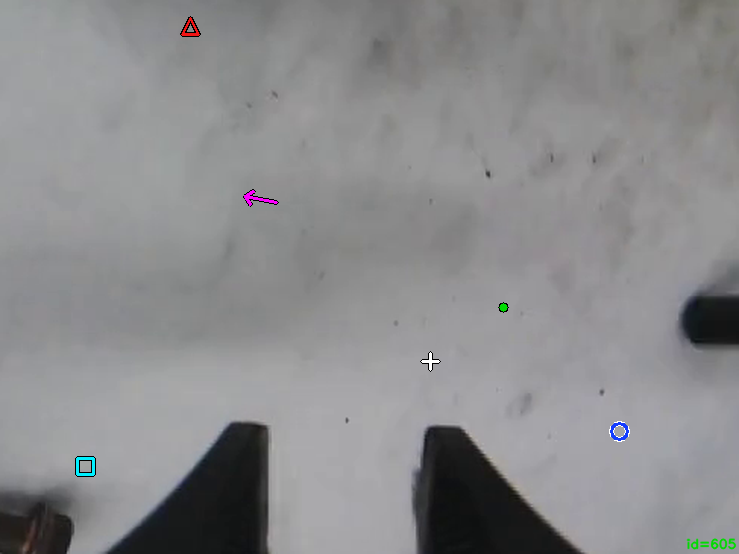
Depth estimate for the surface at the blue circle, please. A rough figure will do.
~288 mm
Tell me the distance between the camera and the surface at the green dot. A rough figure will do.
~242 mm
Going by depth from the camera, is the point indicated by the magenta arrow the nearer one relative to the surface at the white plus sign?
yes
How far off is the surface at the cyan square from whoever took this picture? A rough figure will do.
~200 mm
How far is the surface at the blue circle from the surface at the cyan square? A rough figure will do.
~192 mm
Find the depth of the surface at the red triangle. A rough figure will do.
~173 mm
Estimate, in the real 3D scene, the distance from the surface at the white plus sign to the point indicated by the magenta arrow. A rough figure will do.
~84 mm
